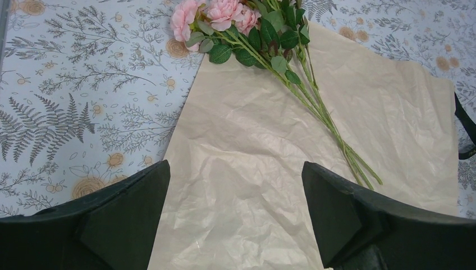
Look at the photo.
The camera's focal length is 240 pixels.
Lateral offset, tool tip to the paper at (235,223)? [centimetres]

left: 0.3 cm

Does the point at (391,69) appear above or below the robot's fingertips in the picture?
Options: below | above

above

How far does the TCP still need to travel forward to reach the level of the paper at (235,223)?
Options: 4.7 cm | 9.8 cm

4.7 cm

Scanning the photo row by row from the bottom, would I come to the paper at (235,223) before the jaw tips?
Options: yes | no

yes

